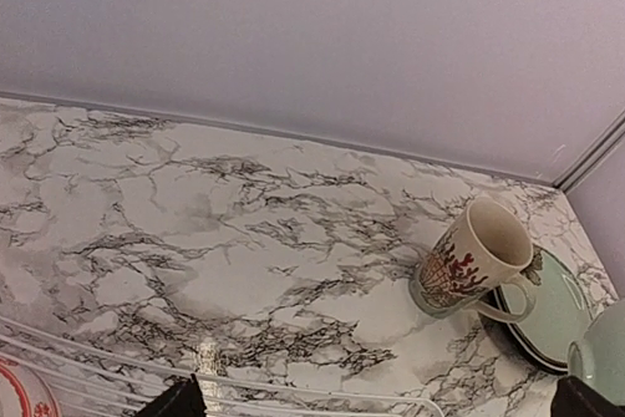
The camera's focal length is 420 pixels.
To tap the mug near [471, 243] on the edge nearest to the gripper, which edge should the gripper aim for, right or left as seen by the camera?
Answer: left
To tow the mug toward the nearer side edge of the picture, do you pull it left?
Answer: no
